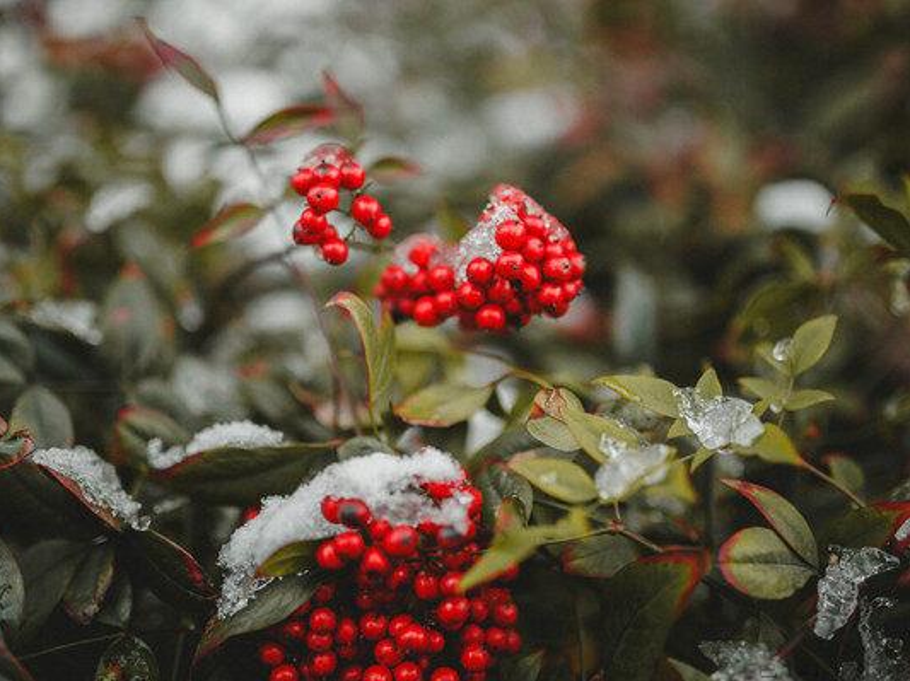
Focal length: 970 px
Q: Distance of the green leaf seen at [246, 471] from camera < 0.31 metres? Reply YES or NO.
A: YES
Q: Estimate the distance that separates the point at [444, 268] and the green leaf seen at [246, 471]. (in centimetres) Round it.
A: 7 centimetres
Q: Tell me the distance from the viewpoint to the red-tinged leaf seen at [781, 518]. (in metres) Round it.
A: 0.22 metres
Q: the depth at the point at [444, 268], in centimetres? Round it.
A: 25 centimetres
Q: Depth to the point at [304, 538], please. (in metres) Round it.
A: 0.22 metres
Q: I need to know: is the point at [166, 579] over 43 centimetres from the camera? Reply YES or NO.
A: NO
